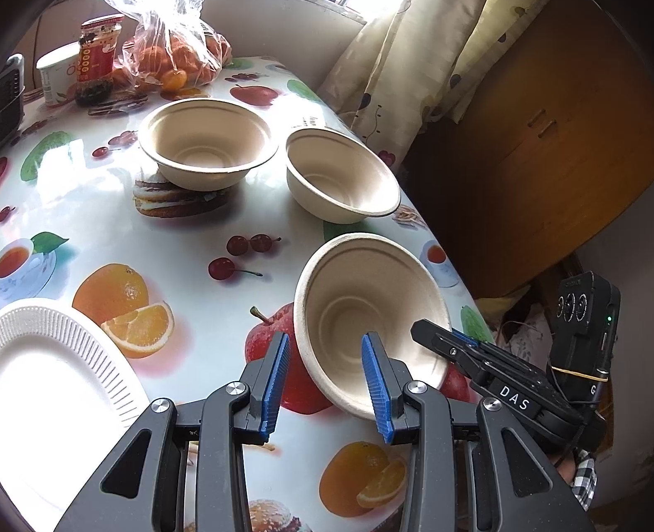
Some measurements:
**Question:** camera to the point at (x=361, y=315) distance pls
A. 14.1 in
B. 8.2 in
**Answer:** B

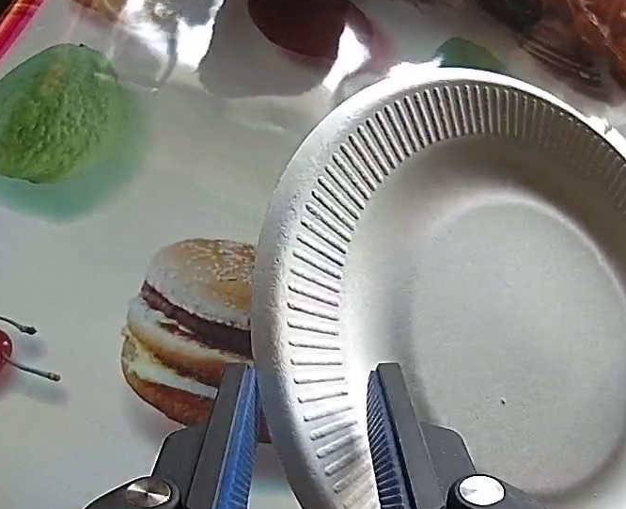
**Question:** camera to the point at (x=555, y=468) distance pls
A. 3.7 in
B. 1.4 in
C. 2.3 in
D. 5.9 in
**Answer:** D

